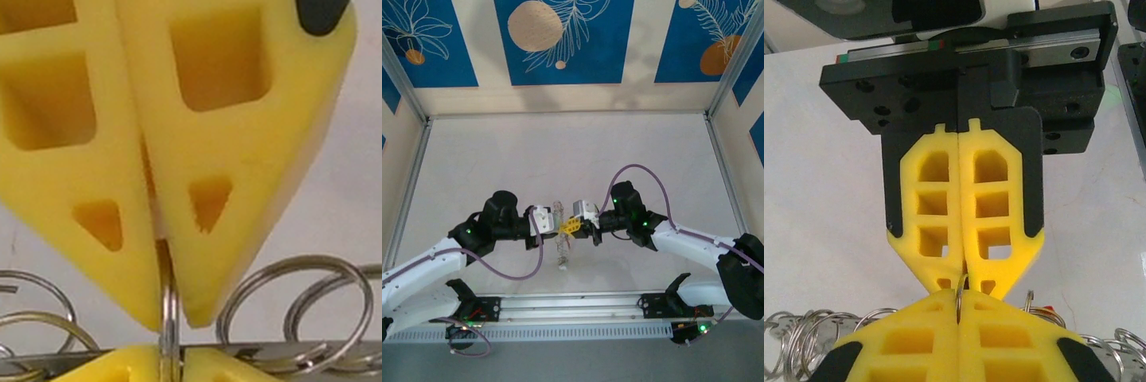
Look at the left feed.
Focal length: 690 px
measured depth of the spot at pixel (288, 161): 7.5 cm
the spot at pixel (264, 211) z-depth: 7.7 cm
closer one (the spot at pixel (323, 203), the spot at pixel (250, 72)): the spot at pixel (250, 72)
